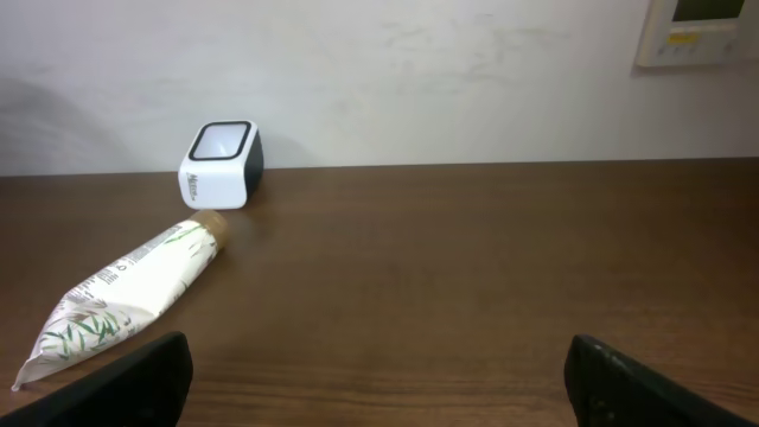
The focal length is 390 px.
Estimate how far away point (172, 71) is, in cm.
57.5
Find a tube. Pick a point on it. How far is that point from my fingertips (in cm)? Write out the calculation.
Where the fingertips would meet: at (375, 353), depth ~ 9.5 cm
Tube: at (120, 300), depth ~ 32.3 cm
Forward = object depth - fingertip depth = 32.3 - 9.5 = 22.8 cm
Right of the fingertips ~ -21.6 cm
Down from the fingertips ~ 4.0 cm
Distance = sqrt(forward**2 + right**2 + down**2) = sqrt(22.8**2 + (-21.6)**2 + 4.0**2) = 31.7 cm
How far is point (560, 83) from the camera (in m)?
0.56
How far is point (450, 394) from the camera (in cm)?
26.8
